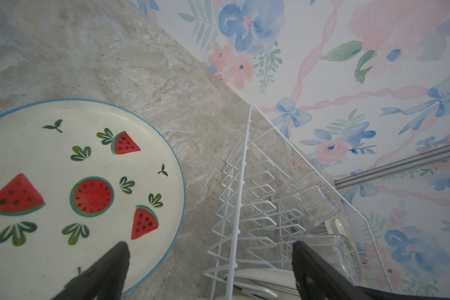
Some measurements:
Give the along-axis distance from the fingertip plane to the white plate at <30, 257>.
I'd say 0.031 m.

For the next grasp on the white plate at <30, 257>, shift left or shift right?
The answer is left.

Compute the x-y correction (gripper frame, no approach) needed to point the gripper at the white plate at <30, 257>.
It's 0.152 m left and 0.049 m down in the gripper's frame.

